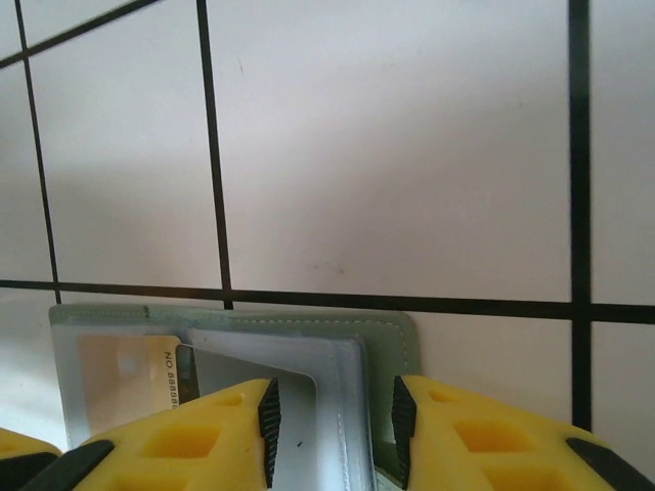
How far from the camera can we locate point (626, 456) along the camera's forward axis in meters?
0.087

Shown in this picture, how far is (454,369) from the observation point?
102 mm

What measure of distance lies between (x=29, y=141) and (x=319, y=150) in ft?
0.478

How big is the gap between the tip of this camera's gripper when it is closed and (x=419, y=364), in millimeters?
26

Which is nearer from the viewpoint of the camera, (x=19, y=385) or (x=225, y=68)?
(x=225, y=68)

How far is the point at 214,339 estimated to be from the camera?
0.129 meters

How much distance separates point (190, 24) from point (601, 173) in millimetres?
123

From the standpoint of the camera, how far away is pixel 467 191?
0.095 meters

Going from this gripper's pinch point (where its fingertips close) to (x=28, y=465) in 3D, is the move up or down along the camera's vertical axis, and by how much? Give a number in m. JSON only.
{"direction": "down", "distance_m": 0.023}

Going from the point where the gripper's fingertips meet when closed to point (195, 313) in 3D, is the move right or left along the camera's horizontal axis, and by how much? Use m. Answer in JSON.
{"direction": "left", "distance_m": 0.048}

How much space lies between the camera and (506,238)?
0.092 m

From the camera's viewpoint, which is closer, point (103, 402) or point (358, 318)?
point (358, 318)

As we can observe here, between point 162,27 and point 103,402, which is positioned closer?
point 162,27

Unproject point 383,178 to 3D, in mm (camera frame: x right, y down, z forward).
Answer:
(14, -18, 104)

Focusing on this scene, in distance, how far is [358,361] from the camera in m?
0.108

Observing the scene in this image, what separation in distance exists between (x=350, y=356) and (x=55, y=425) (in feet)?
0.569

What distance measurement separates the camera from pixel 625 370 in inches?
3.34

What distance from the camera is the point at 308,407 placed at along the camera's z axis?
11.9 centimetres

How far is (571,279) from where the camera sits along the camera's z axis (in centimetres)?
8.7

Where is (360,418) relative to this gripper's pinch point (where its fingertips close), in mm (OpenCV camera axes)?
(7, 12, 17)

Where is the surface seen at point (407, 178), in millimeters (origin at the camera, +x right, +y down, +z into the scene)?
(20, -18, 101)

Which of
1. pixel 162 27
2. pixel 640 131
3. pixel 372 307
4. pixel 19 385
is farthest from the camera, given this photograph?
pixel 19 385

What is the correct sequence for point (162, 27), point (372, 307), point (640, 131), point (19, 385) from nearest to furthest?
point (640, 131)
point (372, 307)
point (162, 27)
point (19, 385)

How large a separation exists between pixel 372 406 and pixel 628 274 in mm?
70

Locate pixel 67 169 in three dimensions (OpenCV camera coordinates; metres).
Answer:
(-0.108, -0.033, 0.166)

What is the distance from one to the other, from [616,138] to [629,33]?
0.78 inches
